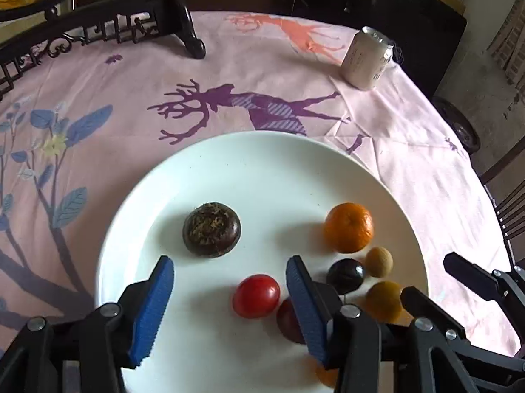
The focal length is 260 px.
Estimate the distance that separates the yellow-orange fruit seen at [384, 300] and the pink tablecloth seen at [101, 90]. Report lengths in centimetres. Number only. 36.2
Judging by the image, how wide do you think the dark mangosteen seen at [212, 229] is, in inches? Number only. 1.6
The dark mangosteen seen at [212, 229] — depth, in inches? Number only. 6.9
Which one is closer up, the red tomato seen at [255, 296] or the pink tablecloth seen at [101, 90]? red tomato
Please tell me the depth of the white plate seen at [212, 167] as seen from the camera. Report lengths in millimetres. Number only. 212
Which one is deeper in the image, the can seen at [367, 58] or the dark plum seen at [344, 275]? can
